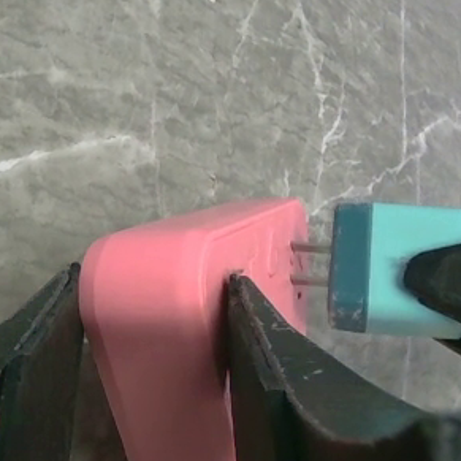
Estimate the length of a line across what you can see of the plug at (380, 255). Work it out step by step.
True size ≈ 4.3 cm
Endpoints: (375, 332), (385, 204)
Apparent size = √((385 − 375)² + (332 − 204)²) = 128 px
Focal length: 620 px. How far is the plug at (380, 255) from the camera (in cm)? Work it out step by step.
Distance from the camera = focal length × true size / apparent size = 620 × 4.3 / 128 = 20.8 cm
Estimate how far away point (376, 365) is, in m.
0.32
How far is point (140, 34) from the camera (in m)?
0.26
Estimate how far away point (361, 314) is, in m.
0.20
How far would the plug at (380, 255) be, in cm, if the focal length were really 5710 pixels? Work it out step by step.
Distance from the camera = focal length × true size / apparent size = 5710 × 4.3 / 128 = 191.8 cm
